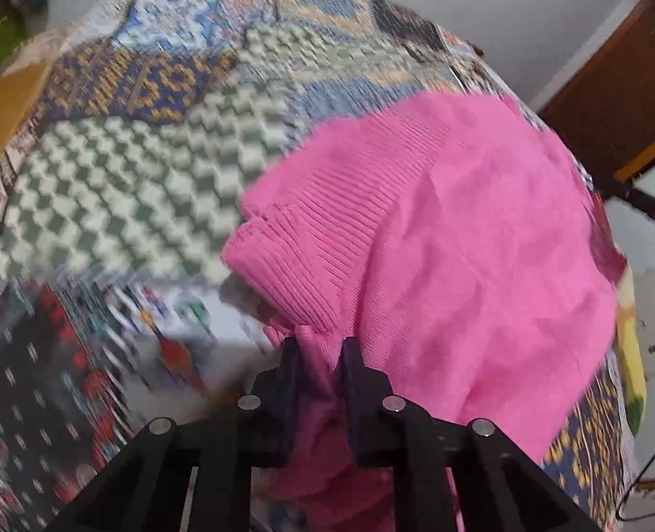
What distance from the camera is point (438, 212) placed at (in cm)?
13.5

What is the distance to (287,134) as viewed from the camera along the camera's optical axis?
0.174 m

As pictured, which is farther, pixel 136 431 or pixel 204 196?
pixel 204 196

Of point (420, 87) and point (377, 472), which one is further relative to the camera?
point (420, 87)

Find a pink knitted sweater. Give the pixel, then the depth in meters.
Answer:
(465,252), 0.128 meters

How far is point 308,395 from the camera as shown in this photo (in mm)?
100

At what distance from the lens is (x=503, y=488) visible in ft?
0.136

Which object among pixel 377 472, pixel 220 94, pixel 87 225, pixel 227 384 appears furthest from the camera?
pixel 220 94

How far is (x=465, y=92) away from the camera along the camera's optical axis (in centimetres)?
23.7

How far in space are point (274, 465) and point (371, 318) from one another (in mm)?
65

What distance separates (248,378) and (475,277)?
11.0cm

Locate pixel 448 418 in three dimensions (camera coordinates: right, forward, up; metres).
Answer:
(0.049, 0.099, -0.061)

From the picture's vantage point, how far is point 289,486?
3.28 inches

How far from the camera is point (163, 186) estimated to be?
169mm

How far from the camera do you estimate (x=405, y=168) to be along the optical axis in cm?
14.2

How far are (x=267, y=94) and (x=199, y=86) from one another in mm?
134

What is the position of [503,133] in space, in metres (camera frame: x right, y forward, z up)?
(0.141, 0.186, 0.107)

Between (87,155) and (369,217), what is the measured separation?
240 millimetres

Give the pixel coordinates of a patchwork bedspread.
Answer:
[130, 181]
